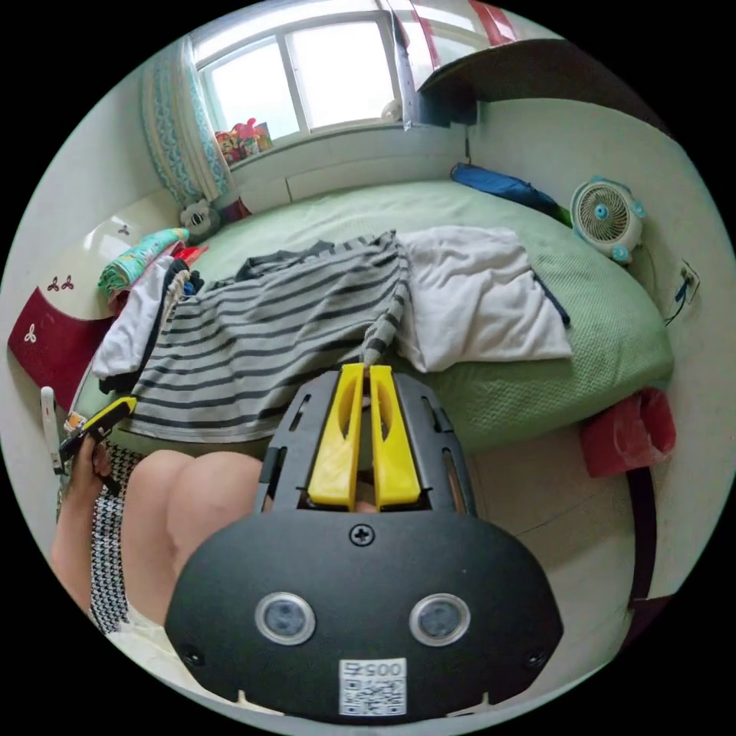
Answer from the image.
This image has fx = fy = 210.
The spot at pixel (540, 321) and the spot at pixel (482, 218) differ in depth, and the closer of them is the spot at pixel (540, 321).
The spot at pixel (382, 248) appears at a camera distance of 33.4 cm.
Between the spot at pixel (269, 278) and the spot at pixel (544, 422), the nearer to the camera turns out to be the spot at pixel (544, 422).
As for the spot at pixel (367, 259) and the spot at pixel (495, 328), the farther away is the spot at pixel (367, 259).
